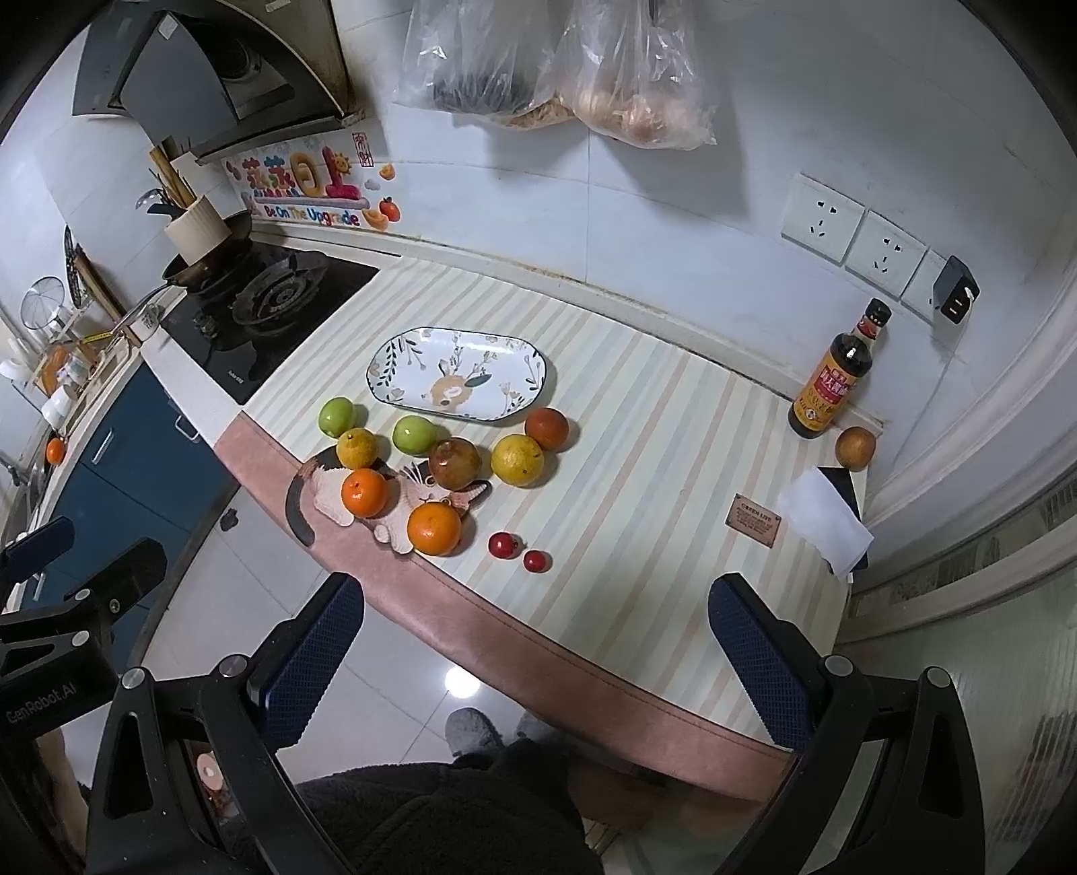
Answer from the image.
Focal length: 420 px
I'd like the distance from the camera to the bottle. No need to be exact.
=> approximately 40 cm
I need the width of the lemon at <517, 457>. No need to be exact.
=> approximately 6 cm
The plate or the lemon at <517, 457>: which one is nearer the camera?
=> the lemon
